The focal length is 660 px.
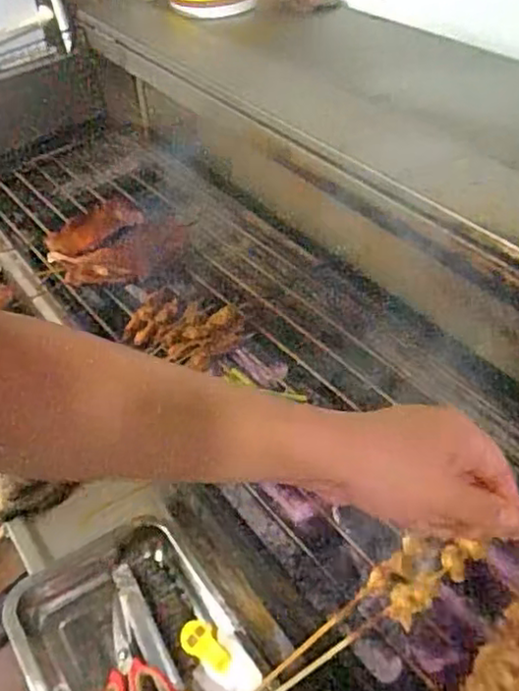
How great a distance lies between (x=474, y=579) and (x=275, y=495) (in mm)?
209

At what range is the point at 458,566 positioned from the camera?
608mm

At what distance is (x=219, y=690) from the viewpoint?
759mm

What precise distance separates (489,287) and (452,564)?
0.253 metres

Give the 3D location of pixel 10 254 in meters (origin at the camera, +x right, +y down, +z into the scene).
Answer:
(-0.406, -0.150, 1.034)

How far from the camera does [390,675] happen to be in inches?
24.31

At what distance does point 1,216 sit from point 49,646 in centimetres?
65.2

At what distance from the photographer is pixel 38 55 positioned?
1603 millimetres

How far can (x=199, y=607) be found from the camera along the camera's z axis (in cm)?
79.8

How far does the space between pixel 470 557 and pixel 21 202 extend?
35.57 inches

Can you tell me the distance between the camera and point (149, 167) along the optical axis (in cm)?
119.8

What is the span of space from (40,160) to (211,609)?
0.836m

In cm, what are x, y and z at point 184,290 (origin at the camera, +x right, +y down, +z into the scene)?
(-10.5, -7.9, 90.0)

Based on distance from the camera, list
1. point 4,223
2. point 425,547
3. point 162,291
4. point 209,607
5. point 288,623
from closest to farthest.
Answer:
point 425,547 < point 288,623 < point 209,607 < point 162,291 < point 4,223

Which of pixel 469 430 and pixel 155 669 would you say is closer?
pixel 469 430

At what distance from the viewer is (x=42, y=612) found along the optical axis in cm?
80.2

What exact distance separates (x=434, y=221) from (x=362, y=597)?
34.8 cm

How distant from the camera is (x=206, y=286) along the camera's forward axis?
90.3cm

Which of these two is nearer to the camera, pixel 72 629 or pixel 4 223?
pixel 72 629

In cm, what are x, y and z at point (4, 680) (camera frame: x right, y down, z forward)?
(-56.0, 72.1, 149.1)

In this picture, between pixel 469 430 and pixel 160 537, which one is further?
pixel 160 537

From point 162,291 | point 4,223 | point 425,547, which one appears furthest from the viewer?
point 4,223

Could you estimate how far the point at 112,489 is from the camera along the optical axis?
89.2 centimetres
